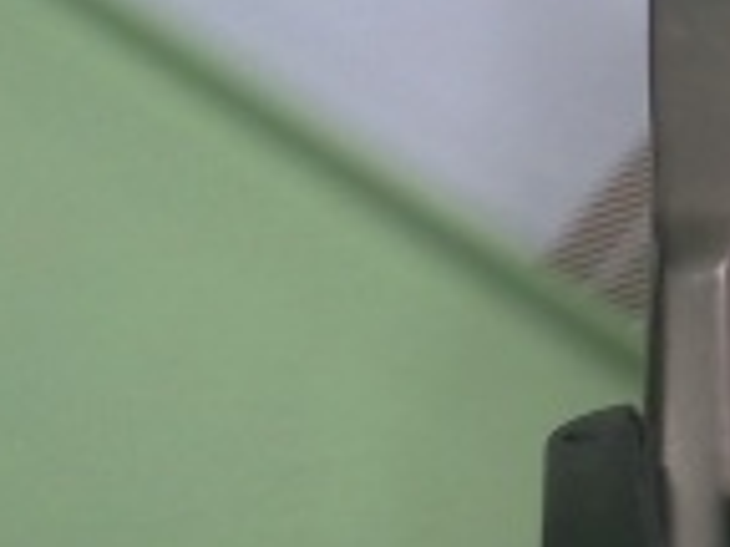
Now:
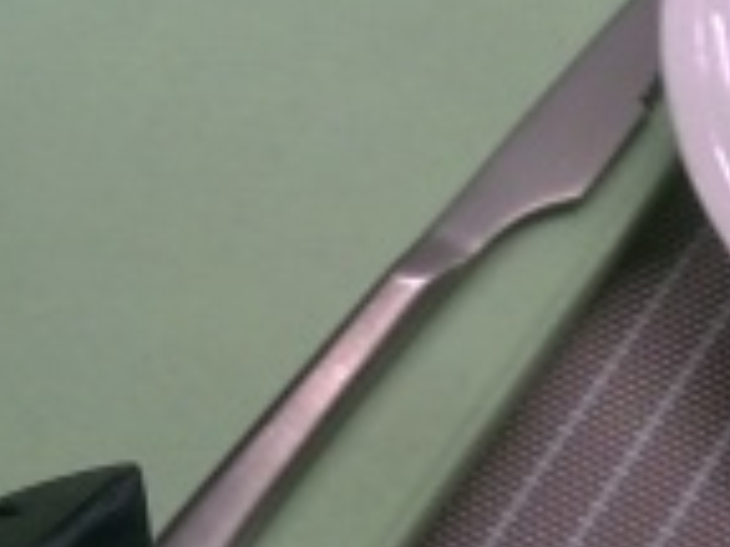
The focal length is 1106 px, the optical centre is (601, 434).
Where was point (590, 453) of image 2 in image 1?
out of view
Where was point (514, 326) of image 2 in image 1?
out of view
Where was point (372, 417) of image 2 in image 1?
out of view
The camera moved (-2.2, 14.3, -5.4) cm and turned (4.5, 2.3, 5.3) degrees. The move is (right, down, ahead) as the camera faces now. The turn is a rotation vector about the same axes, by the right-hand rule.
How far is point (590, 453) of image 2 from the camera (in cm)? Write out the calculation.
In image 1: out of view, so can't triangulate
Depth by eye ≈ 19.7 cm
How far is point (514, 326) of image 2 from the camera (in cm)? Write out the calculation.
In image 1: out of view, so can't triangulate
Depth by eye ≈ 20.9 cm
